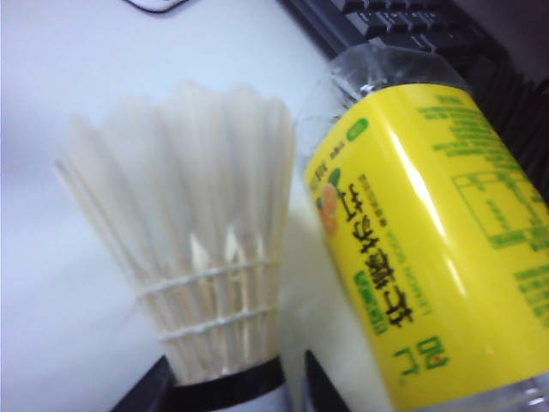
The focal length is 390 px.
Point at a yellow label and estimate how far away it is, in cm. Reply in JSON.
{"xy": [428, 215], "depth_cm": 10.0}
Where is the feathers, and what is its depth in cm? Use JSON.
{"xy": [193, 258], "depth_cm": 8.4}
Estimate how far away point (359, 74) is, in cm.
12.8
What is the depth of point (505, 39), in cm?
25.9
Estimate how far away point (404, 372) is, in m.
0.104
